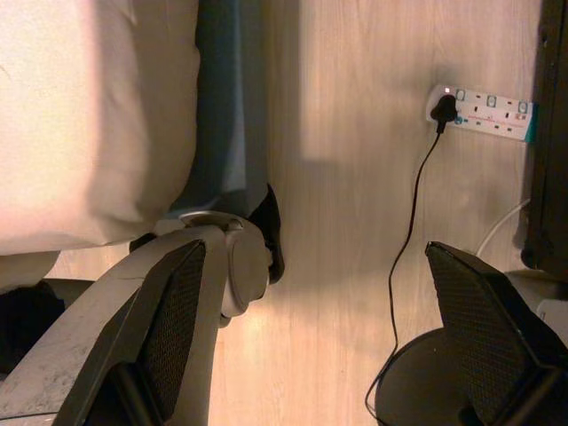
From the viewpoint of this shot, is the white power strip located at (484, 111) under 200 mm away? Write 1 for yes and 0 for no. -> 0
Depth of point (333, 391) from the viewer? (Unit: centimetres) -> 63.7
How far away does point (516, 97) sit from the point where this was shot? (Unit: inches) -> 21.8
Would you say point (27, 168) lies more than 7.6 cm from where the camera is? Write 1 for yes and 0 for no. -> 1
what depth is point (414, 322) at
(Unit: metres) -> 0.602
